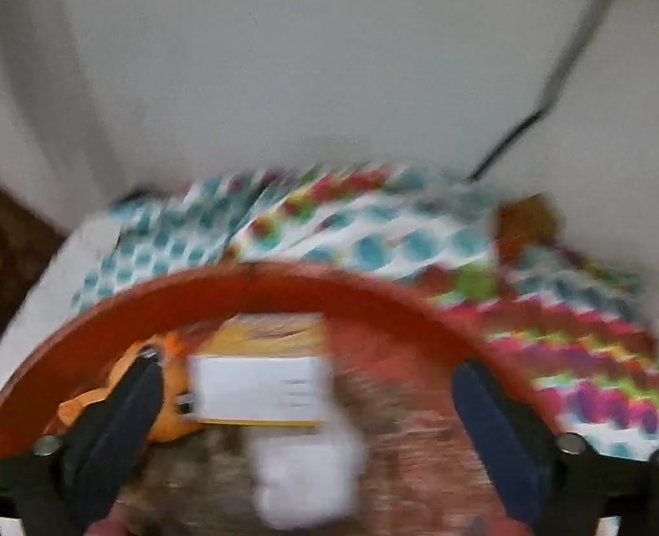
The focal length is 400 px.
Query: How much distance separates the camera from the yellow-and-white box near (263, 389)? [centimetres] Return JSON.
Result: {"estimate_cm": 14.3}
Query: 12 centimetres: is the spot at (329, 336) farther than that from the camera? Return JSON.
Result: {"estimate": true}
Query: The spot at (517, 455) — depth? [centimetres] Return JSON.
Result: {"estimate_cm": 7.4}
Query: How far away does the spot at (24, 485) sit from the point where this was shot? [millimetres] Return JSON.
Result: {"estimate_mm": 51}
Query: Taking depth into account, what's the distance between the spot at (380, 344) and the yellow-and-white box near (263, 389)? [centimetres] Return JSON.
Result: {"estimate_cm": 11.1}
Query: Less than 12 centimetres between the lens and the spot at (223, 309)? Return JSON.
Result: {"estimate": false}
